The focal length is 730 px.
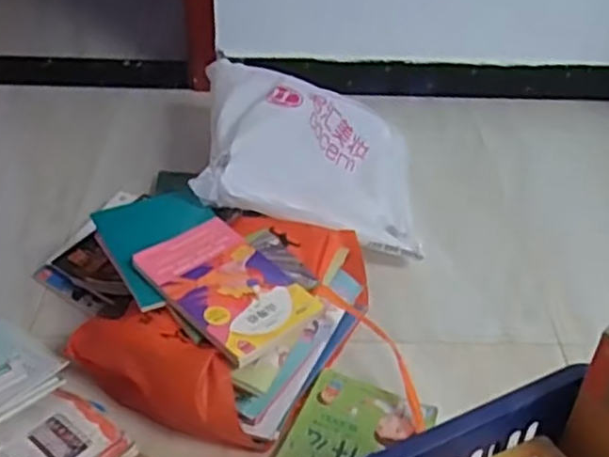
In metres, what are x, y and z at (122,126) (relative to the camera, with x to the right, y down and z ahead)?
(-0.370, -0.208, 1.487)

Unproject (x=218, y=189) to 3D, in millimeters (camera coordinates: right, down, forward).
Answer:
(-128, -58, 1088)

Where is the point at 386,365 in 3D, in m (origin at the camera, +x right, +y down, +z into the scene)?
(0.122, 0.203, 1.082)

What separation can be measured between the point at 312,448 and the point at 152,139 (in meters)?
0.80

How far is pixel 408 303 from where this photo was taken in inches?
46.53

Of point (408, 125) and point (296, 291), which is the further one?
point (408, 125)

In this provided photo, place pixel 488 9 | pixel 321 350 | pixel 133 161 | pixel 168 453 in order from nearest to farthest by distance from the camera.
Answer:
pixel 168 453 → pixel 321 350 → pixel 133 161 → pixel 488 9

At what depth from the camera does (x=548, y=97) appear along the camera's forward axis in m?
1.73

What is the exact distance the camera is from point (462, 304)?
1191mm

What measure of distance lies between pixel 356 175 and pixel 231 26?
515mm

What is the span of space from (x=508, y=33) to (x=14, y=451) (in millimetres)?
1332

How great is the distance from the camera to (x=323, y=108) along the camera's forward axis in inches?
51.10

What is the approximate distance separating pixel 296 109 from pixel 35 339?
56.0 cm

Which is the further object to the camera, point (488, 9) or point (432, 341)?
point (488, 9)

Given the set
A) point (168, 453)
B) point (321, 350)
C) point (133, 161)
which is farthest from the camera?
point (133, 161)

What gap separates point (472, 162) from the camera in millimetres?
1531

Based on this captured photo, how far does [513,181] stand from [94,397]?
91.4cm

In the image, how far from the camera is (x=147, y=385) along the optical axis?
91.1 cm

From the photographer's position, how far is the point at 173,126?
5.058ft

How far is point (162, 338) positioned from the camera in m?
0.93

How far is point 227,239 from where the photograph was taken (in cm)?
101.6

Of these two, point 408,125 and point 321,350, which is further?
point 408,125

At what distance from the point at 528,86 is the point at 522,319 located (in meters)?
0.77
